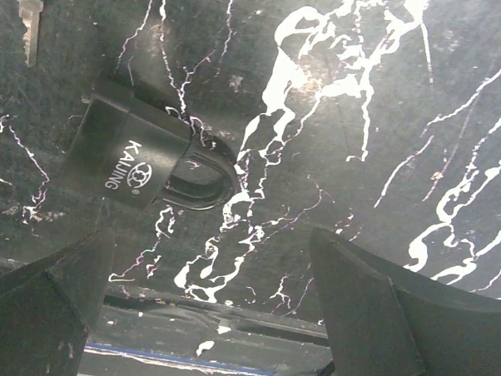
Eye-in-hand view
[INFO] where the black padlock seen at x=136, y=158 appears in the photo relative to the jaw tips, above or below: Above.
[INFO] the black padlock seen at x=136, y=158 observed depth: 16.8 cm.
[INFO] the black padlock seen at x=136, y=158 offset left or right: Left 2.8 cm.
